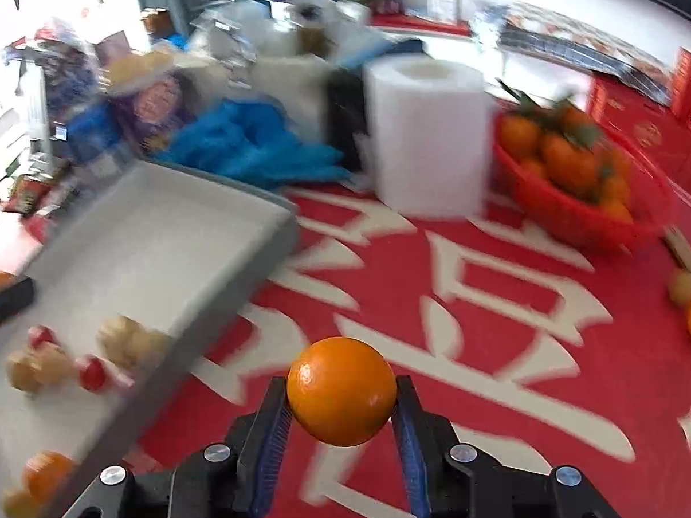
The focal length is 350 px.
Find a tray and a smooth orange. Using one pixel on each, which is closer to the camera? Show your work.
Tray: pixel (173, 248), depth ~ 25.0 cm
Smooth orange: pixel (342, 390), depth ~ 9.7 cm
Comparison: 9.7 < 25.0
Answer: smooth orange
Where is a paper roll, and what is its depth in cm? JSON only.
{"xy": [428, 108], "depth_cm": 17.9}
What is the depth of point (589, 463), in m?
0.13
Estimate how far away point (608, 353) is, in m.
0.17
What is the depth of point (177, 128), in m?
0.29
